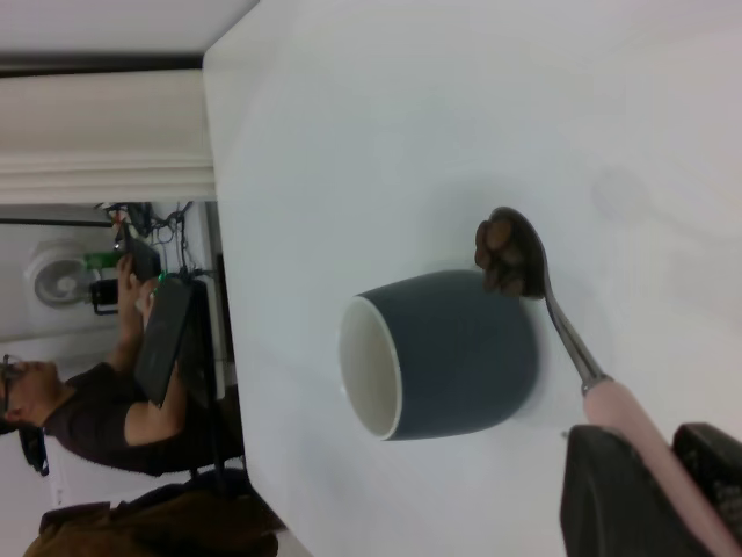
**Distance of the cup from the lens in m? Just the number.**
0.348

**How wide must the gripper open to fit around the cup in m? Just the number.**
0.110

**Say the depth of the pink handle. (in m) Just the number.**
0.119

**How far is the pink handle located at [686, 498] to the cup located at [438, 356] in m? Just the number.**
0.230

